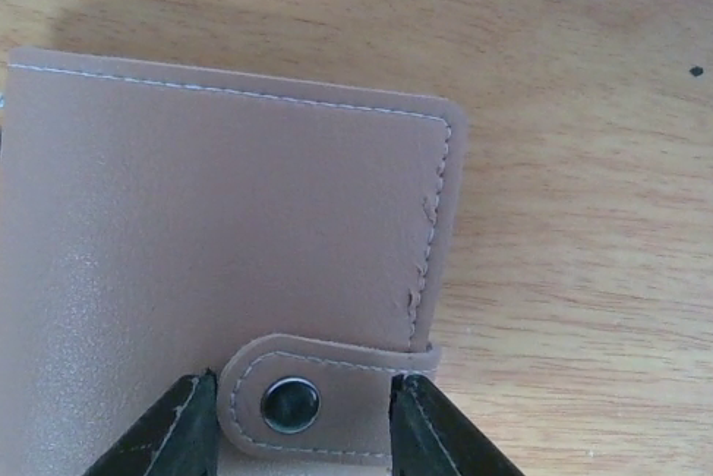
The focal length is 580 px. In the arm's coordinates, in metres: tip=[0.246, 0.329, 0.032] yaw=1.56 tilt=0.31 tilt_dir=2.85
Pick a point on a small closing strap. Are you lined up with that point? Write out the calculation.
Small closing strap: pixel (352, 375)
Going straight down, the gripper lands at: (304, 406)
Gap right in the picture ≈ 0.008 m
Gap up in the picture ≈ 0.006 m
Picture right, in the arm's axes = (cos(yaw), sin(yaw)) = (cos(1.56), sin(1.56)) = (0.011, 1.000)
Picture up, in the arm's axes = (-sin(yaw), cos(yaw)) = (-1.000, 0.011)
Move = gap right × picture right + gap up × picture up = 0.008 × (0.011, 1.000) + 0.006 × (-1.000, 0.011) = (-0.006, 0.008) m
Goal = tip + move = (0.246, 0.329) + (-0.006, 0.008) = (0.240, 0.337) m
Distance to move = √((-0.006)² + 0.008²) = 0.010 m
Lined up (within 0.02 m)? 0.010 < 0.02, so yes
